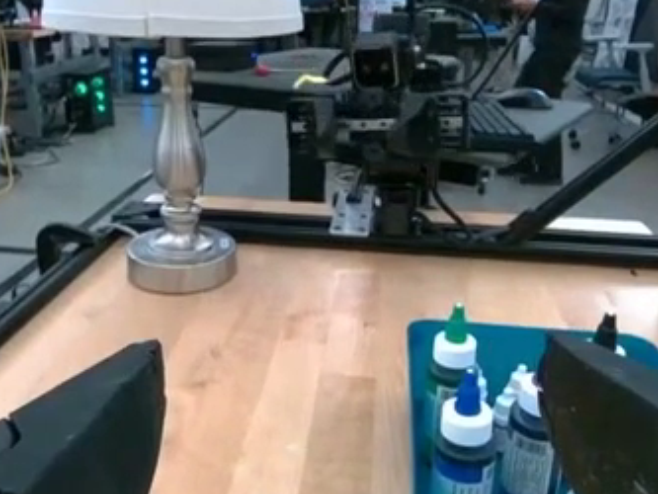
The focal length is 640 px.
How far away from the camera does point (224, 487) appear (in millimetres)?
423

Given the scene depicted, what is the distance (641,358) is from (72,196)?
3252 millimetres

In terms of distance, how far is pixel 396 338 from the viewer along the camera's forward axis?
610mm

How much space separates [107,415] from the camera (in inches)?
3.09

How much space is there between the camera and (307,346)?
591mm

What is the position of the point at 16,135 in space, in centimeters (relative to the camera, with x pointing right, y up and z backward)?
(-189.0, 67.5, -373.9)

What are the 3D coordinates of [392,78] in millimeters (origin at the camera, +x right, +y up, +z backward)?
(60, 164, -624)

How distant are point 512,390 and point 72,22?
17.92 inches

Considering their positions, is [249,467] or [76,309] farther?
[76,309]

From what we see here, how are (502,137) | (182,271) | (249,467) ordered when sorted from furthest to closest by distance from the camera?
(502,137)
(182,271)
(249,467)

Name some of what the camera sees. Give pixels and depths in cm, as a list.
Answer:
- bottles [461, 433]: 34.6 cm

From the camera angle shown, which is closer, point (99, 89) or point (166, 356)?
point (166, 356)

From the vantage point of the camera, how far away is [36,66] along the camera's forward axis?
12.902 ft

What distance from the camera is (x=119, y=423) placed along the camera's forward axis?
82 millimetres

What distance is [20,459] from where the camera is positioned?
0.063 meters

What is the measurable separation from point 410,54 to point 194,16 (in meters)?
0.221

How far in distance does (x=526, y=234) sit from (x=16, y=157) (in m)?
3.742

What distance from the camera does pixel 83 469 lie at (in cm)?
7.2
